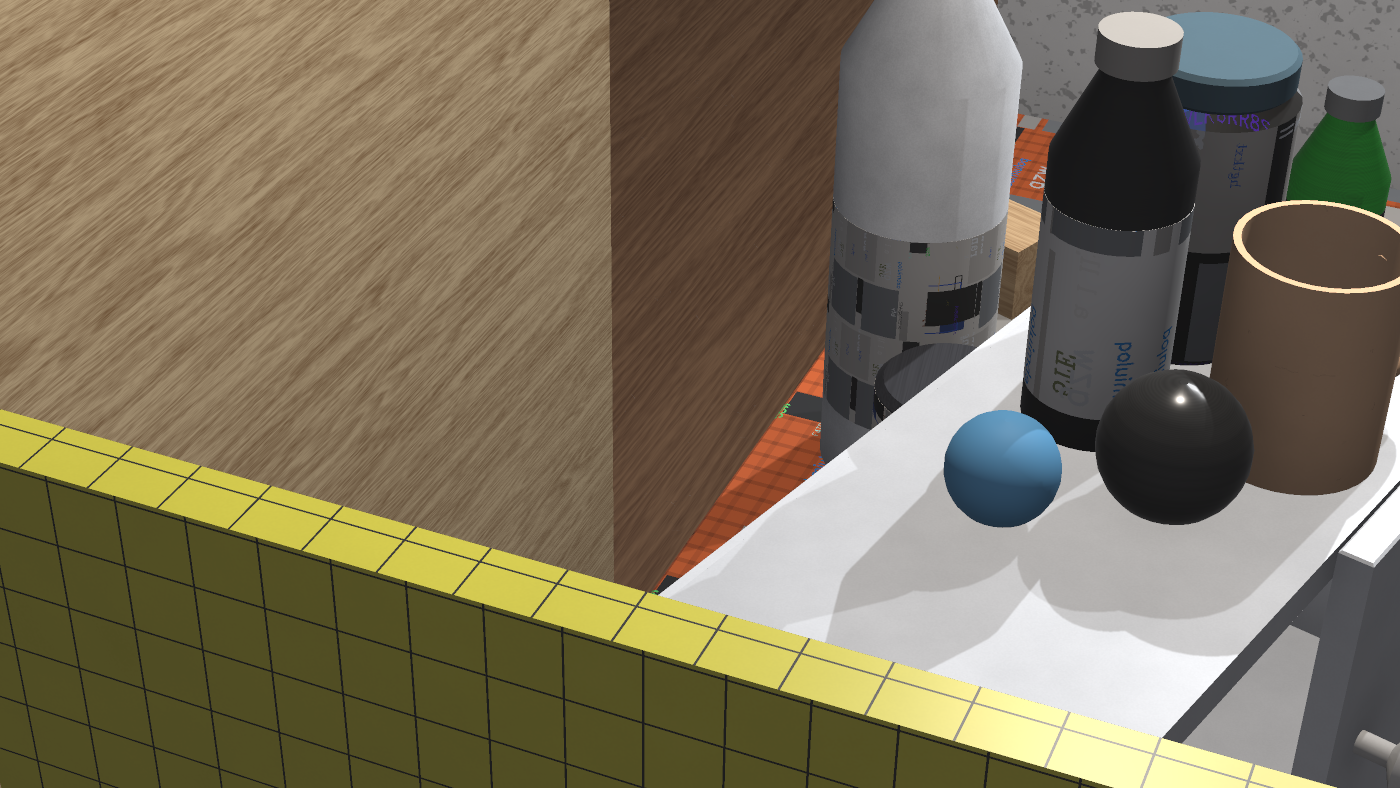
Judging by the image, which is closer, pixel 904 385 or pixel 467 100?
pixel 904 385

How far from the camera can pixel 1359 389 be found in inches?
33.36

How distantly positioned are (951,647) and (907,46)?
38.6 centimetres

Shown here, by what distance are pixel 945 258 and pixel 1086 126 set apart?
30.8cm

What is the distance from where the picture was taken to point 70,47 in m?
1.10

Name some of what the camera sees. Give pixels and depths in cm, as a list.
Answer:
- bottle [1111, 232]: 83.9 cm

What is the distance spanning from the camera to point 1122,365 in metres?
0.87

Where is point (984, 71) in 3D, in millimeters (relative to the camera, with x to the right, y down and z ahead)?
(134, -152, 1095)

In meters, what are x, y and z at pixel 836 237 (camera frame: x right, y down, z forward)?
(0.069, -0.079, 1.168)

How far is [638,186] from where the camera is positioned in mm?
3258

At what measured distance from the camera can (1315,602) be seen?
3.609 ft

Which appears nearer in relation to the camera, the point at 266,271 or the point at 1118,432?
the point at 1118,432

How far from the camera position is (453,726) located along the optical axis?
1.922 ft

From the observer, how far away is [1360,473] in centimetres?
87.5

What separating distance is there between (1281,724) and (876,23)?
375 mm

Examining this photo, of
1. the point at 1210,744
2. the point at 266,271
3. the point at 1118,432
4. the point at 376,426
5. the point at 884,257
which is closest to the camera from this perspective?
the point at 1118,432

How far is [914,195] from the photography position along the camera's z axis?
3.673 feet

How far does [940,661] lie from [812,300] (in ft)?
7.33
